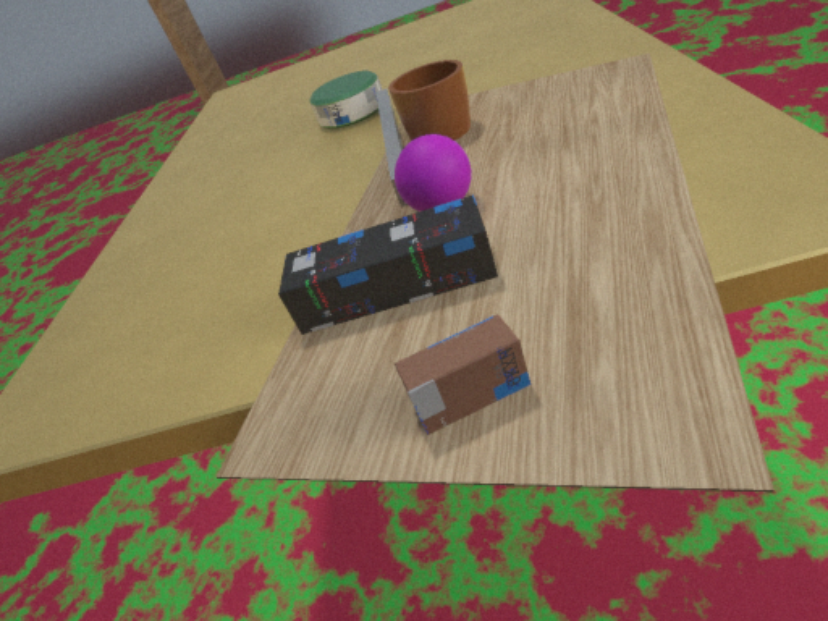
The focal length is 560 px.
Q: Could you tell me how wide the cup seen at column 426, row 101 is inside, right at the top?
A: 6 cm
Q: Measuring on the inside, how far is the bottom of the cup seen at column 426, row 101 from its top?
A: 5 cm
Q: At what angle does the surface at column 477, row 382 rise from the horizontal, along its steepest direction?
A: 90°
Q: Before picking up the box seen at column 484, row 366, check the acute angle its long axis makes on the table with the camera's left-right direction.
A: 19°
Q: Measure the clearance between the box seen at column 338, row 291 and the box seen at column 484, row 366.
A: 7 cm
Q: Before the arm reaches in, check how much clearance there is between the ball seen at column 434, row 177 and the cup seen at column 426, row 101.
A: 8 cm
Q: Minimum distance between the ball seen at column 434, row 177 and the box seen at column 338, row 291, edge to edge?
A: 3 cm
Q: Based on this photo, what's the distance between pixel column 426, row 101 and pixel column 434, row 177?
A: 14 cm
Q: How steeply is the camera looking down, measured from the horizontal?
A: 37°
